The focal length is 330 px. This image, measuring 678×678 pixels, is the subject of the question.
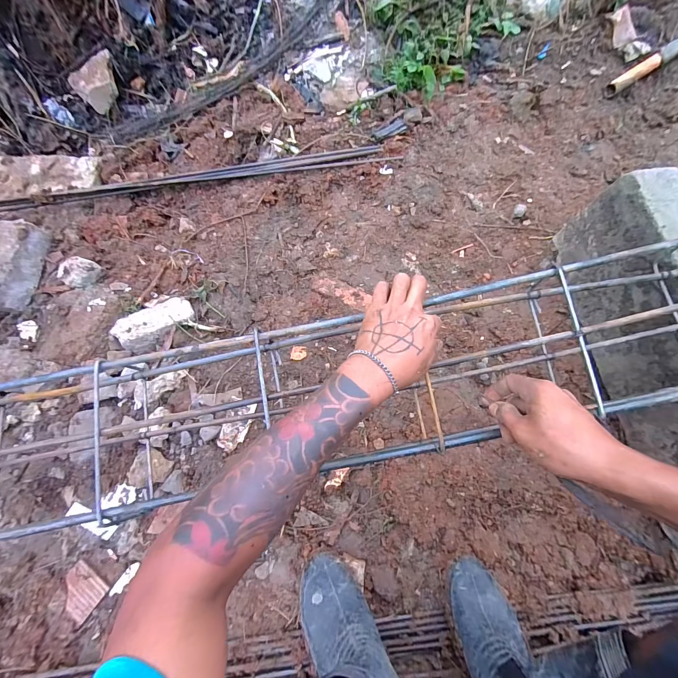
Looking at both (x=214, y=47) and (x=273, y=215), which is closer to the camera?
(x=273, y=215)

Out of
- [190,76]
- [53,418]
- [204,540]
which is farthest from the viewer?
[190,76]

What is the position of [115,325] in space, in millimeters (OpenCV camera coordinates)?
(-469, -27, 685)

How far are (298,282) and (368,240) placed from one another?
18.8 centimetres

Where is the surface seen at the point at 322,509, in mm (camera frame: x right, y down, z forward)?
(-29, 302, 579)

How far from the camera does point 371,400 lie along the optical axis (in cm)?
28.0

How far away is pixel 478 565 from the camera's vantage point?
0.521m

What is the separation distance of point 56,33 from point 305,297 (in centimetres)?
113.6

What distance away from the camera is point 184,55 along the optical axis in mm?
943

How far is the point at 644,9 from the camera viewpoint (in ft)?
2.959

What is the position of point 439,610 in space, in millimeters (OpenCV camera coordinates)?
(163, 439, 528)

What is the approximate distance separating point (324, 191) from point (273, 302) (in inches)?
11.99

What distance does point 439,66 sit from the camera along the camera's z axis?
33.47 inches

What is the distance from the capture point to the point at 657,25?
91.7 cm

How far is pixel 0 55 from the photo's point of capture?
0.968 meters

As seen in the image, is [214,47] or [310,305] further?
[214,47]

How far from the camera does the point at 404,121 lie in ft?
2.763

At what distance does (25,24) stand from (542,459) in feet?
5.235

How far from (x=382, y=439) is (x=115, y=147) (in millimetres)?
1063

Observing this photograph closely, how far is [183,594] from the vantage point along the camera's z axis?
0.199m

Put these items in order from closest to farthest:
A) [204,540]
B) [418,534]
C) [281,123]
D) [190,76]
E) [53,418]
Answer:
[204,540] → [418,534] → [53,418] → [281,123] → [190,76]

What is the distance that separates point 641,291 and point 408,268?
40.3 centimetres

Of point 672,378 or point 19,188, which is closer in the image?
point 672,378
